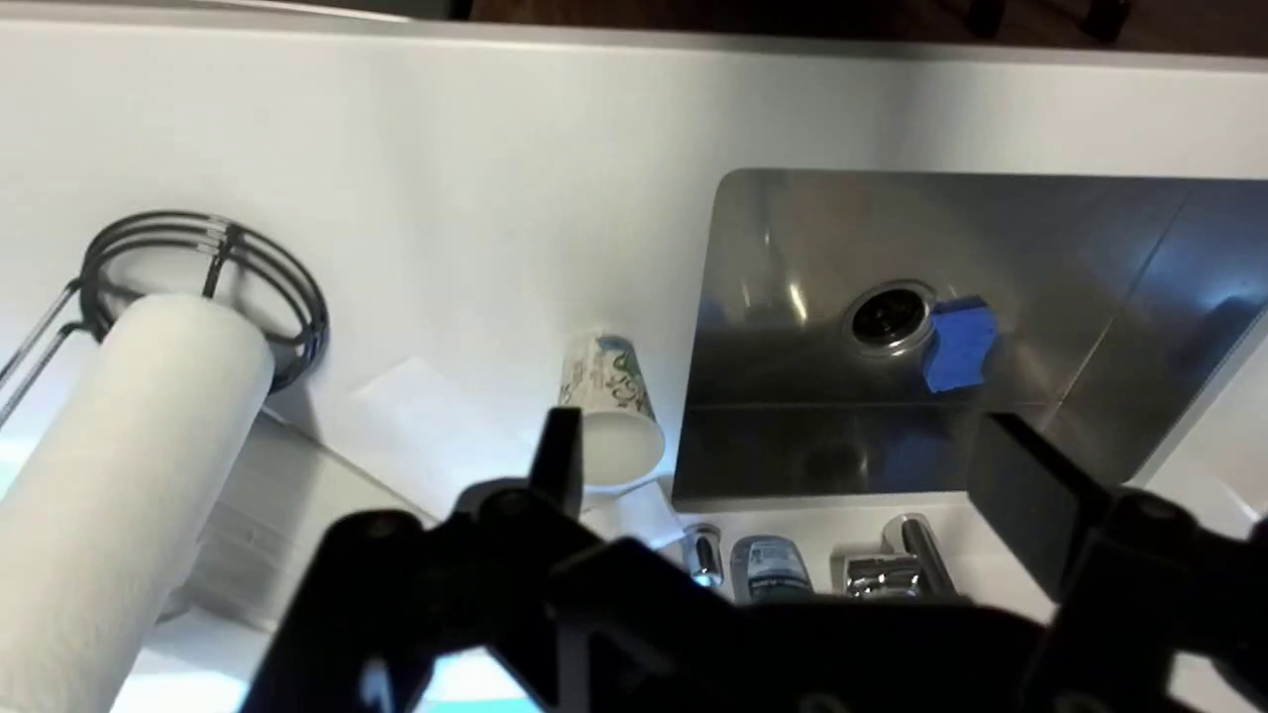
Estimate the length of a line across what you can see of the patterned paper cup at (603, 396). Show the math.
Physical span ≈ 13.1 cm
Edges: (584, 335), (632, 487)
Span in the image = √((632 - 584)² + (487 - 335)²) = 159 px
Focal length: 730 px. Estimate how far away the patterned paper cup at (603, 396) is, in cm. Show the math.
Depth = focal length · physical span / span in the image = 730 · 13.1 / 159 = 60.1 cm
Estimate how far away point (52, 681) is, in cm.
32.5
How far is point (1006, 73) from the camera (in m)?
0.50
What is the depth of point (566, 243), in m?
0.55
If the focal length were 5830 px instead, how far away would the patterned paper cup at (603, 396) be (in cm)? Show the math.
Depth = focal length · physical span / span in the image = 5830 · 13.1 / 159 = 480.3 cm
